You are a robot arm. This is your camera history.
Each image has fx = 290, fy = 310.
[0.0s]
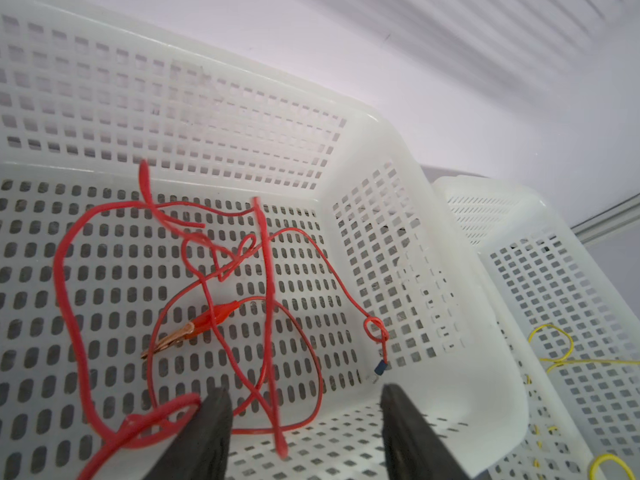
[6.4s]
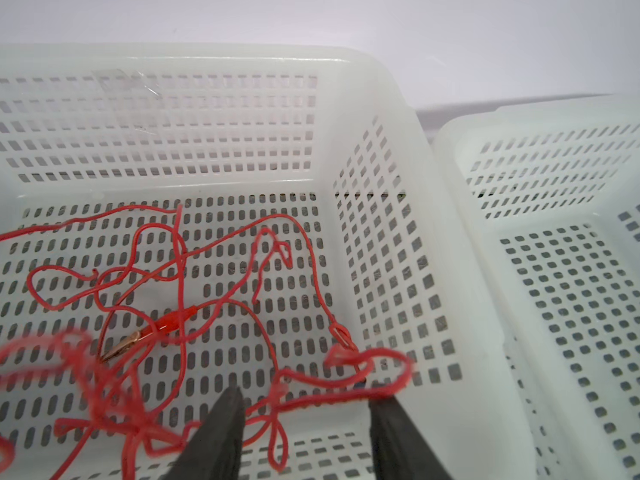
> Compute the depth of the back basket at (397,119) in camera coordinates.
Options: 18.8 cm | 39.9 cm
18.8 cm
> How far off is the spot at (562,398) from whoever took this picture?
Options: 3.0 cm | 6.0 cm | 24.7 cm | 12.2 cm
12.2 cm
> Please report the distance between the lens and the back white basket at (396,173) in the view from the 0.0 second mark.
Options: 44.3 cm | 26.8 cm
26.8 cm
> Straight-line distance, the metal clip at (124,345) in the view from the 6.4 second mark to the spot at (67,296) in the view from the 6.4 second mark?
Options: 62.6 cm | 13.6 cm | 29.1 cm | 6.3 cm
6.3 cm
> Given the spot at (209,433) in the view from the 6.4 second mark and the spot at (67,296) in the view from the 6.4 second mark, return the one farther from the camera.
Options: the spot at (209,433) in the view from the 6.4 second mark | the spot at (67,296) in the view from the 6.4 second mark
the spot at (67,296) in the view from the 6.4 second mark
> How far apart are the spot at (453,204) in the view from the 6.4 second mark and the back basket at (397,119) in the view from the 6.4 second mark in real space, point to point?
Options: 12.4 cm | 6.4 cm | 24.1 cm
6.4 cm
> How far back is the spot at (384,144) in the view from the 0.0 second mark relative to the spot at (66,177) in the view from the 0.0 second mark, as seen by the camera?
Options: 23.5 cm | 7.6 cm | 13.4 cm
7.6 cm
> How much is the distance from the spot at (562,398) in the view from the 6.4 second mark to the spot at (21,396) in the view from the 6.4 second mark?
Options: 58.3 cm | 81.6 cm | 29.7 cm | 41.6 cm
29.7 cm
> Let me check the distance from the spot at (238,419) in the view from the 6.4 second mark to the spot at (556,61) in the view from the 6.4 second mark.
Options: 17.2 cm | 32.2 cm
32.2 cm
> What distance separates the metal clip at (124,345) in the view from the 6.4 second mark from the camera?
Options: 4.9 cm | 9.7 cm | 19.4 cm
19.4 cm
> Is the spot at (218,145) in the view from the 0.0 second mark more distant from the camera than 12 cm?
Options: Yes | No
Yes
